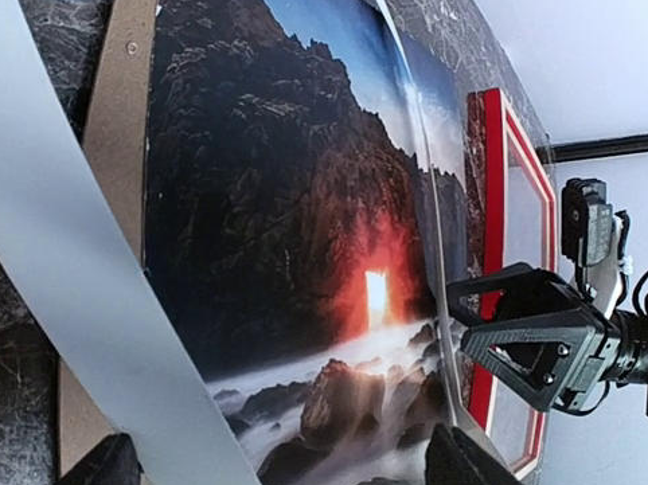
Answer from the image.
**Let me know the depth of pixel column 519, row 176. Roughly is fine. Spell it out.**
Fifty-eight centimetres

**Tell me how far into the scene pixel column 200, row 332 sits, measured from the camera. Roughly is fine. Spell it out.**
Sixteen centimetres

**Could you work out the distance between pixel column 289, row 349 and pixel column 292, row 47? Roughly is fine. Spell it out.**
Fourteen centimetres

**What distance is there between pixel column 105, row 31 and pixel column 200, row 332? Roughly is fine. Spell it out.**
Eleven centimetres

**Checking: how far is pixel column 519, row 176 from pixel column 363, row 246? Roughly is fine. Spell it out.**
Forty-two centimetres

**How far away does pixel column 409, row 309 sit from the point where this was shot? Roughly is fine. Spell it out.**
Twenty-nine centimetres

